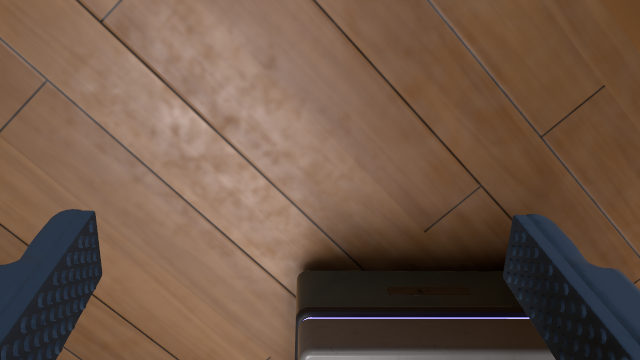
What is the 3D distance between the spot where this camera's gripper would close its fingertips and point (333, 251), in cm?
92.8

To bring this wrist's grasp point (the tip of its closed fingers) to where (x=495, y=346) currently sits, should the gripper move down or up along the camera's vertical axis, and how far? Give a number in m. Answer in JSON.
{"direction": "down", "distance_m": 0.227}

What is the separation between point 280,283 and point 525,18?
0.620 metres

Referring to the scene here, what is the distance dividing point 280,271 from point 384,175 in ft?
0.859

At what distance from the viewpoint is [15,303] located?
11.5 centimetres

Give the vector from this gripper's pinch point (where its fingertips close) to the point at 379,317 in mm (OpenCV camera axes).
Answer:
(97, 199, 777)

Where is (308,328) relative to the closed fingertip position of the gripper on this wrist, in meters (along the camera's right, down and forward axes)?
(-0.014, 0.207, 0.737)

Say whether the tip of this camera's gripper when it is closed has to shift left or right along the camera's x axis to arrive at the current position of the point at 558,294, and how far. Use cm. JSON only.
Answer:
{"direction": "right", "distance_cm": 5.7}

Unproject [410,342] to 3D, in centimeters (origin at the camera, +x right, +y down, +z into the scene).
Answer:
(13.3, 23.9, 87.6)

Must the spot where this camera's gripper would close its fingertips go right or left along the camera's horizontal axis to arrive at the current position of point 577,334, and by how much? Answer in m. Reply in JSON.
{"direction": "right", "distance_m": 0.058}

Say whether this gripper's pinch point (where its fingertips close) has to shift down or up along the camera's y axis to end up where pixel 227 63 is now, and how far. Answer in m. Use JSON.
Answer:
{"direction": "up", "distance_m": 0.203}

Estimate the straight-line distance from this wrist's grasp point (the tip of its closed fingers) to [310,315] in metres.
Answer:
0.794

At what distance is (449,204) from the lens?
41.70 inches

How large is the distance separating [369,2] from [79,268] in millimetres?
844

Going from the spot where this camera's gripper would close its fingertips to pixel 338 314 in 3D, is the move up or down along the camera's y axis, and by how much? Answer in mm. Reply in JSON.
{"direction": "down", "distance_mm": 193}

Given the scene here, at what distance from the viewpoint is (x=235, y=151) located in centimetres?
100.2

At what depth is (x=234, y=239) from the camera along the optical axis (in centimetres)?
106.4

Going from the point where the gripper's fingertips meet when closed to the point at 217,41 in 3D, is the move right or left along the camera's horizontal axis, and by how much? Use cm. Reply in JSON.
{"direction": "left", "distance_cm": 15.7}

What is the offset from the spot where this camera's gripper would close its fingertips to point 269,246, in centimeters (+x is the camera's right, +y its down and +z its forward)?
(-8.8, 10.2, 91.0)

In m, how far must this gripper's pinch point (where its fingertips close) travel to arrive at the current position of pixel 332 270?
0.947
